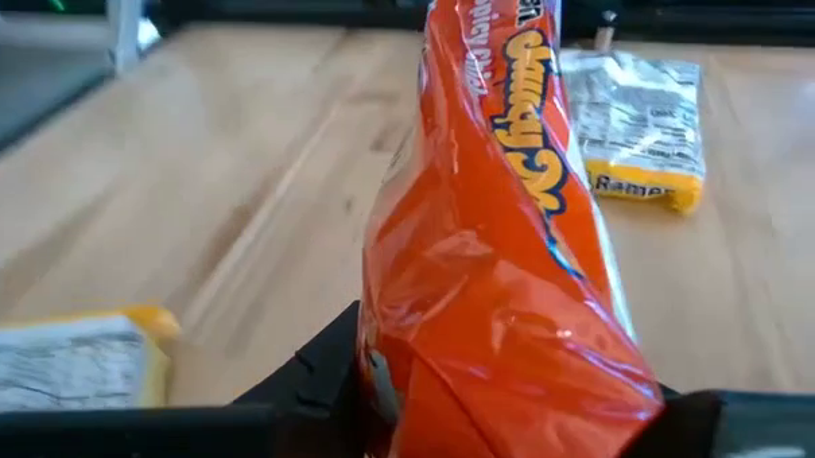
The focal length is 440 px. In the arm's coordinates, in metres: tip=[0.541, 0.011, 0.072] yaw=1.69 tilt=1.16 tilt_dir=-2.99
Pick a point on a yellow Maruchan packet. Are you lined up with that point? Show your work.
Yellow Maruchan packet: pixel (633, 94)
Spot straight below the gripper: (434, 317)
Error right in the image ≈ 0.119 m
Error up in the image ≈ 0.161 m
Image right, in the arm's axes = (cos(yaw), sin(yaw)) = (cos(1.69), sin(1.69)) = (-0.119, 0.993)
Image up, in the arm's axes = (-sin(yaw), cos(yaw)) = (-0.993, -0.119)
Move = error right × image right + error up × image up = 0.119 × (-0.119, 0.993) + 0.161 × (-0.993, -0.119) = (-0.174, 0.099) m
Goal = tip + move = (0.541, 0.011) + (-0.174, 0.099) = (0.367, 0.110) m
Length of the move = √((-0.174)² + 0.099²) = 0.200 m
Lined up (within 0.02 m)? 0.200 ≥ 0.02, so no
